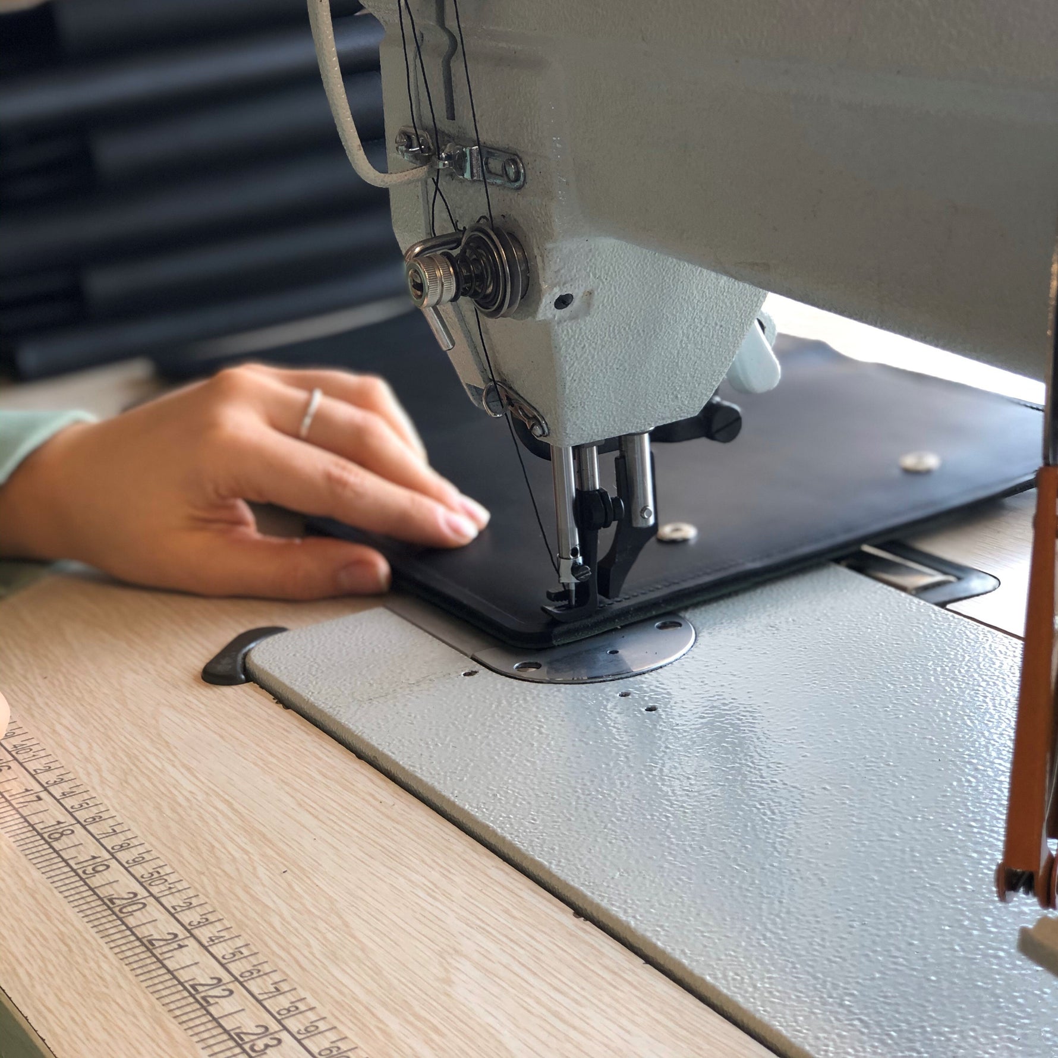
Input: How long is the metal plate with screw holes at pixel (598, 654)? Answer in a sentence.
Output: Measured end to end, the metal plate with screw holes at pixel (598, 654) is approximately 2.8 inches.
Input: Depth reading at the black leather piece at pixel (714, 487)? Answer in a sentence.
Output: Relative to the camera, the black leather piece at pixel (714, 487) sits at a depth of 32.0 inches.
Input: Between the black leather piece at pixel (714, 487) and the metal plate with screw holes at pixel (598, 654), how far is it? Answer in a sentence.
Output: The direct distance between the metal plate with screw holes at pixel (598, 654) and the black leather piece at pixel (714, 487) works out to 4.8 inches.
